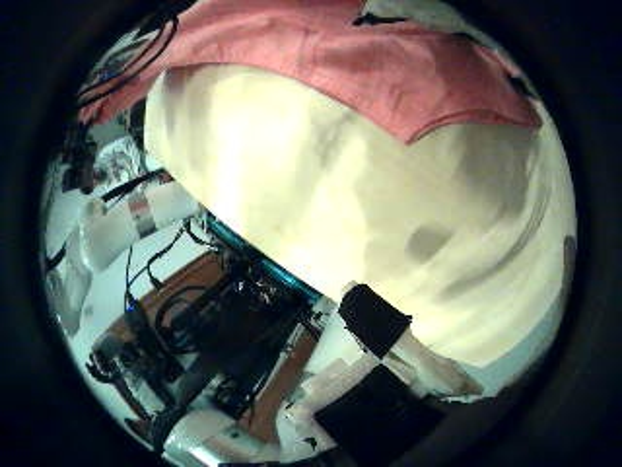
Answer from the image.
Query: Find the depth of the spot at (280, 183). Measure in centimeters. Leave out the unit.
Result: 12.5
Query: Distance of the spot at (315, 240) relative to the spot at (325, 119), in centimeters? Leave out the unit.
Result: 9.8
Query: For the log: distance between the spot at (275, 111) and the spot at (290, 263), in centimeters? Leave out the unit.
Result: 15.2
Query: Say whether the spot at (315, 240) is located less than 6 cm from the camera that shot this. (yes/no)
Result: No.
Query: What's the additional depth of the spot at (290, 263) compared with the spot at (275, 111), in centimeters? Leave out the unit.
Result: 7.2
